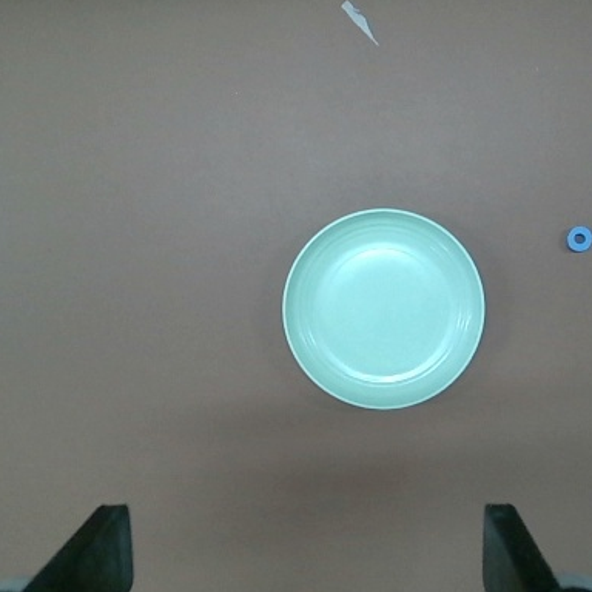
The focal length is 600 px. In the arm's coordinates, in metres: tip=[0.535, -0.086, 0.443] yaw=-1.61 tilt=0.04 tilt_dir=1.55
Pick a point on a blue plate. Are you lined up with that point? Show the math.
Blue plate: pixel (384, 307)
Where the gripper would land: (354, 314)
Gap right in the image: about 0.031 m
Gap up in the image: about 0.006 m
Image right, in the arm's axes = (cos(yaw), sin(yaw)) = (cos(-1.61), sin(-1.61)) = (-0.039, -0.999)
Image up, in the arm's axes = (-sin(yaw), cos(yaw)) = (0.999, -0.039)
Move = gap right * image right + gap up * image up = 0.031 * (-0.039, -0.999) + 0.006 * (0.999, -0.039) = (0.005, -0.031) m
New position = tip + move = (0.535, -0.086) + (0.005, -0.031) = (0.540, -0.117) m
Length of the move = sqrt(0.005^2 + (-0.031)^2) = 0.031 m
Lined up (within 0.02 m)? 0.031 >= 0.02, so no
